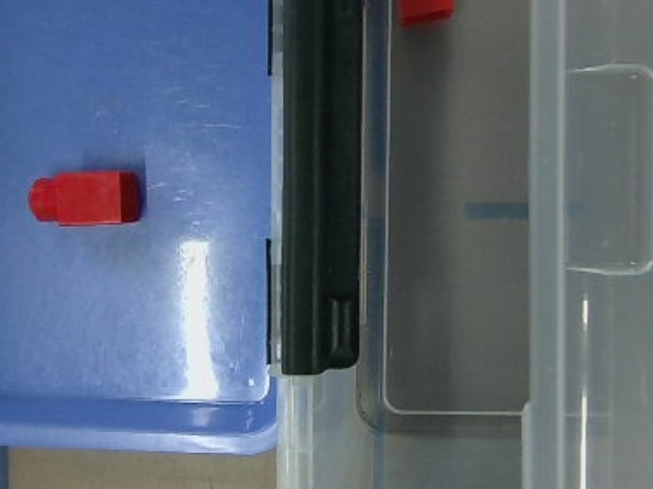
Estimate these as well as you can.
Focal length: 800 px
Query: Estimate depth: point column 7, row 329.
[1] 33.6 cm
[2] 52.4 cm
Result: [2] 52.4 cm
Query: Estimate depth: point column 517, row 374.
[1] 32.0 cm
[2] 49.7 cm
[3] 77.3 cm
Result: [2] 49.7 cm
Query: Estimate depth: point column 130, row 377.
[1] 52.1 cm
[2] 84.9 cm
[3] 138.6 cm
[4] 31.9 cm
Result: [1] 52.1 cm
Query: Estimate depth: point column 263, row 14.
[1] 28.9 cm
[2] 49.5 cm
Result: [2] 49.5 cm
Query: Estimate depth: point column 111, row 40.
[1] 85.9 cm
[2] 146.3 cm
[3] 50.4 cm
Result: [3] 50.4 cm
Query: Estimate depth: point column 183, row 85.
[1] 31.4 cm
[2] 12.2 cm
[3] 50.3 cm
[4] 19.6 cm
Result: [3] 50.3 cm
